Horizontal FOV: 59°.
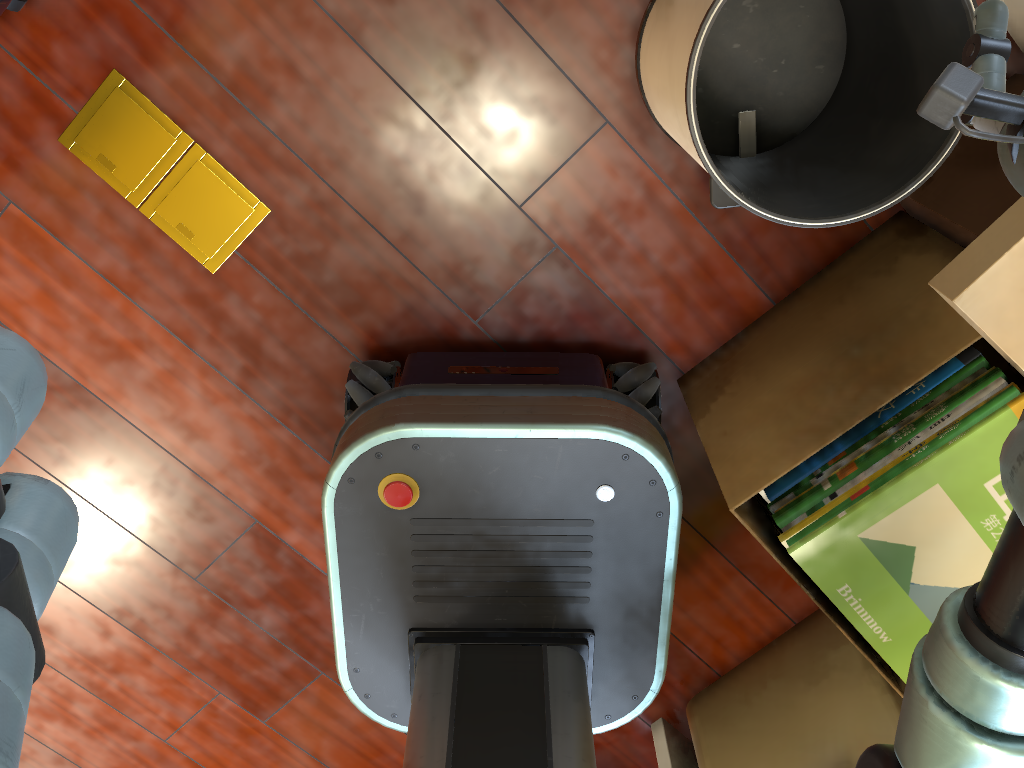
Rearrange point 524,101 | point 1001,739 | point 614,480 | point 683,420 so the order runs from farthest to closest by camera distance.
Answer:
1. point 683,420
2. point 524,101
3. point 614,480
4. point 1001,739

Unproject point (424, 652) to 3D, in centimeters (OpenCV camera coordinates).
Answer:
(-10.7, 32.8, 109.9)

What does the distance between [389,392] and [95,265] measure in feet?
1.454

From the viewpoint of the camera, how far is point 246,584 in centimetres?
138.9

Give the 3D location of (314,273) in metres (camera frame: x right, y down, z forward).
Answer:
(-0.260, -0.145, 1.185)

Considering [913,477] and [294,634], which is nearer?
[913,477]

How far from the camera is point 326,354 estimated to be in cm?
123.2

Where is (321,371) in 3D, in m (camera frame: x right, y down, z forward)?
(-0.263, -0.017, 1.242)

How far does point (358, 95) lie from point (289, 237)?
0.667 ft

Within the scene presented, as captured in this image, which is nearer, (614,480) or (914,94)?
(914,94)

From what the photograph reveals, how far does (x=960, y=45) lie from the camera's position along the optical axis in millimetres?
772

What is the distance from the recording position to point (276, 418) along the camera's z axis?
50.09 inches

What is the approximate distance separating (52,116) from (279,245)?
307 millimetres

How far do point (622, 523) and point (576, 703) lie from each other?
8.21 inches

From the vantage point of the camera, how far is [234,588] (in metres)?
1.392

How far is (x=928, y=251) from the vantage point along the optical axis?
3.387 feet

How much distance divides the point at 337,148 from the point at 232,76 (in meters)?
0.147

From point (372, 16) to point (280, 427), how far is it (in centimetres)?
56.5

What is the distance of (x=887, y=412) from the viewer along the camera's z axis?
3.257 feet

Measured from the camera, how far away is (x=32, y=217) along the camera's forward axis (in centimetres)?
115.4

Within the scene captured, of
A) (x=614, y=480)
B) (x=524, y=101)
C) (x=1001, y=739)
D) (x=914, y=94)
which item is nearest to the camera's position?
(x=1001, y=739)

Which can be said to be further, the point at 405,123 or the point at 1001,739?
the point at 405,123

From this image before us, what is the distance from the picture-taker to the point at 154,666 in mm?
1456
